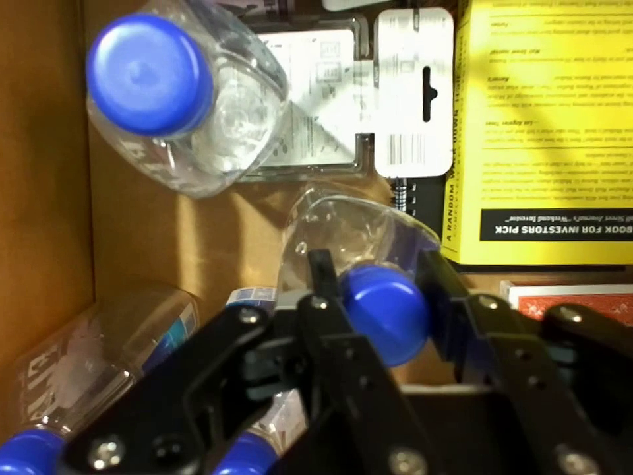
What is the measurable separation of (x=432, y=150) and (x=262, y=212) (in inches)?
4.59

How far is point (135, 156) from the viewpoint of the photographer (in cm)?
16.6

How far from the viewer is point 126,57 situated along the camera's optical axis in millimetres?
117

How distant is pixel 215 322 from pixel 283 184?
0.705 feet

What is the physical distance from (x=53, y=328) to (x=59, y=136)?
4.55 inches

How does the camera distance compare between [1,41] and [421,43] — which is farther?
[421,43]

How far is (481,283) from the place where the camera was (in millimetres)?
333

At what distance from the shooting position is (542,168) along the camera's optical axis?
288mm

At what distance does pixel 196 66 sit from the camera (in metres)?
0.121

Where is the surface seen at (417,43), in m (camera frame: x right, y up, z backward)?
(0.059, 0.114, -0.288)

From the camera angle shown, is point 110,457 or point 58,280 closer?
point 110,457

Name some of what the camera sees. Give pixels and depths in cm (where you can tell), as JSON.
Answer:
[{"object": "red card pack", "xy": [604, 303]}, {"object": "clear bottle", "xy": [383, 317]}, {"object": "yellow book", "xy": [577, 132], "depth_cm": 28.5}]

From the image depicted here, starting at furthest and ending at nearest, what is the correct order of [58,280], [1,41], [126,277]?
[126,277], [58,280], [1,41]

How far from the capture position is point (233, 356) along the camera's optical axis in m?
0.104

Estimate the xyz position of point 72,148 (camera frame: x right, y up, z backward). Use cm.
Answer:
(-15.6, 5.7, -30.1)

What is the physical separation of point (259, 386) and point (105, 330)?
0.644 feet

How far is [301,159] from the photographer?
30.3cm

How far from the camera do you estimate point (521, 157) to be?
287 mm
